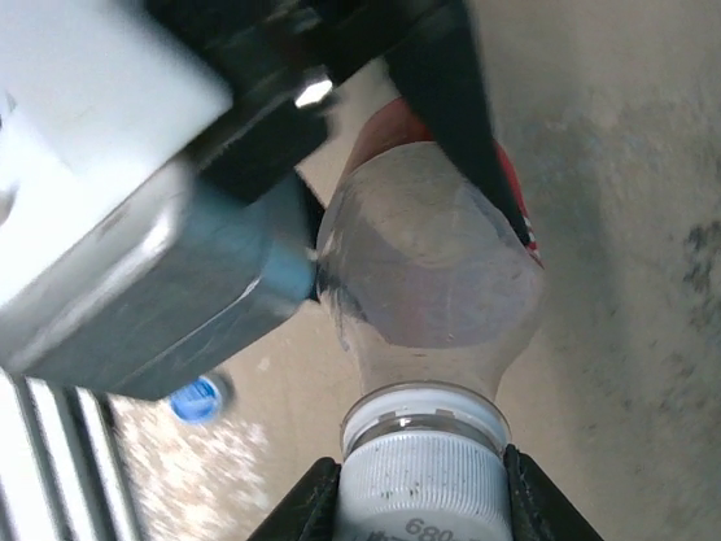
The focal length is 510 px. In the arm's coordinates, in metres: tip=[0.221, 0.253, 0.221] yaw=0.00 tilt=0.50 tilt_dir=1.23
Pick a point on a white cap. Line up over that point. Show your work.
White cap: pixel (422, 498)
Going straight down, the gripper lands at: (423, 481)
Offset right in the image ≈ -0.003 m
Offset up in the image ≈ 0.004 m
Image right, in the arm's axes = (cos(yaw), sin(yaw)) = (cos(0.00), sin(0.00)) = (1.000, 0.000)
Image up, in the arm's axes = (-sin(yaw), cos(yaw)) = (0.000, 1.000)
Move = offset right · image right + offset up · image up = -0.003 · (1.000, 0.000) + 0.004 · (0.000, 1.000) = (-0.003, 0.004) m
Goal = tip + move = (0.221, 0.253) + (-0.003, 0.004) = (0.218, 0.257) m
Distance to move = √((-0.003)² + 0.004²) = 0.005 m
Lined up before moving (within 0.02 m)? 0.005 < 0.02, so yes
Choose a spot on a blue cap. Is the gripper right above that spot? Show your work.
Blue cap: pixel (196, 398)
Going straight down, the gripper lands at: (423, 481)
Offset right in the image ≈ -0.094 m
Offset up in the image ≈ -0.019 m, after correcting for the viewing angle (in raw pixels, the point is above the landing spot)
Image right, in the arm's axes = (cos(yaw), sin(yaw)) = (cos(0.00), sin(0.00)) = (1.000, 0.000)
Image up, in the arm's axes = (-sin(yaw), cos(yaw)) = (0.000, 1.000)
Move = offset right · image right + offset up · image up = -0.094 · (1.000, 0.000) + (-0.019) · (0.000, 1.000) = (-0.094, -0.019) m
Goal = tip + move = (0.221, 0.253) + (-0.094, -0.019) = (0.127, 0.234) m
Distance to move = √((-0.094)² + (-0.019)²) = 0.096 m
Lined up (within 0.02 m)? 0.096 ≥ 0.02, so no
